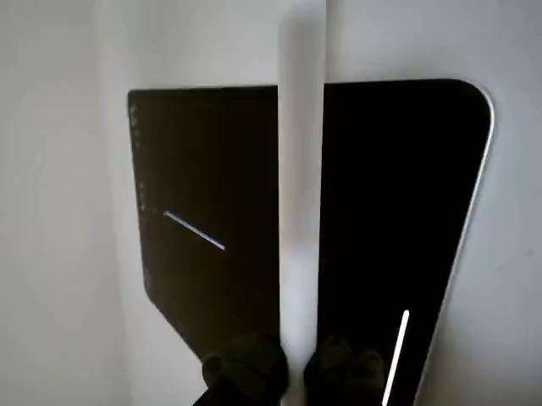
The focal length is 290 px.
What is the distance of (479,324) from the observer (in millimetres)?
96

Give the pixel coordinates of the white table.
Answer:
[59,211]

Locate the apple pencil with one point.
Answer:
(300, 203)

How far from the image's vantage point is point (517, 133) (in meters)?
0.08

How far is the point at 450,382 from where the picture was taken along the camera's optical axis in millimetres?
107

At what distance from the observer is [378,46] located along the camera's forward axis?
0.10 metres

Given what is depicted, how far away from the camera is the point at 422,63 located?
3.60 inches

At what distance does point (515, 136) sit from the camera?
3.14 inches

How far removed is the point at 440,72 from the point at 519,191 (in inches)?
1.63

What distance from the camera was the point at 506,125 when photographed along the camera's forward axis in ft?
0.26

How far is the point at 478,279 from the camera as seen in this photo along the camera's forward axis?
0.09 meters

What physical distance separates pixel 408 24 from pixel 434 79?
0.066 feet

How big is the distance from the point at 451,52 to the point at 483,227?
5.3cm

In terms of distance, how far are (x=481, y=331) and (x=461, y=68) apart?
83 millimetres

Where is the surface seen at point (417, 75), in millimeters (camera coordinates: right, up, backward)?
(54, 46, -93)

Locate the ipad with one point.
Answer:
[397, 194]

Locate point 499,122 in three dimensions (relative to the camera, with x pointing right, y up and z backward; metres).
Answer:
(0.070, 0.028, -0.081)
